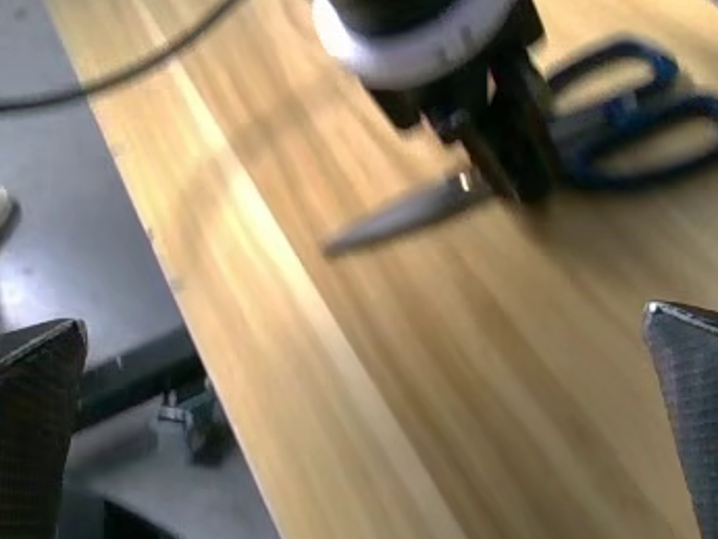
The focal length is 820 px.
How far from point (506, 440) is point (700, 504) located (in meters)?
0.20

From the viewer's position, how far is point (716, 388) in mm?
90

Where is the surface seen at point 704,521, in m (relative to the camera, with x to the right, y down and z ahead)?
(0.039, 0.028, 0.094)

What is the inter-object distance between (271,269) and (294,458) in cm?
8.8

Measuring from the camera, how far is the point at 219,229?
0.36m

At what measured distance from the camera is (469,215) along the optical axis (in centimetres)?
34.8

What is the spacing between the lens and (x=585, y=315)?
0.31 meters

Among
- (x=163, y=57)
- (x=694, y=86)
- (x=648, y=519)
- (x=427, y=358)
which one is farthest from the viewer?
(x=163, y=57)

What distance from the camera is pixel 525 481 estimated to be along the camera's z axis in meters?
0.28

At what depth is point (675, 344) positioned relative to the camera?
0.328 feet

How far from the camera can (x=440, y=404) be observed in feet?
0.98

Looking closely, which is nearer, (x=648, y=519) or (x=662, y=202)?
(x=648, y=519)

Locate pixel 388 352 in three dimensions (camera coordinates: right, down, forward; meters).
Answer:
(0.011, 0.032, 0.314)

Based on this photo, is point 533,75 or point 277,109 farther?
point 277,109

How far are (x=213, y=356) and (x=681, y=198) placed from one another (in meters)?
0.20

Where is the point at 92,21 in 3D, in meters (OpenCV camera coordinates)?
(-0.159, -0.148, 0.479)

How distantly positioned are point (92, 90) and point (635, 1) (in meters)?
0.28

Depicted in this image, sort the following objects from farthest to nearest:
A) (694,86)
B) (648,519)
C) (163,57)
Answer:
(163,57) → (694,86) → (648,519)

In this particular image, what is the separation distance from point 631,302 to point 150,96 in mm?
261

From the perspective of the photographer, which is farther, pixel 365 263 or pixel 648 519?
pixel 365 263

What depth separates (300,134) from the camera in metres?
0.39

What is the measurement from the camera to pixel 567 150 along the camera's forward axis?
35.5cm

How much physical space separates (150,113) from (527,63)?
0.20 m
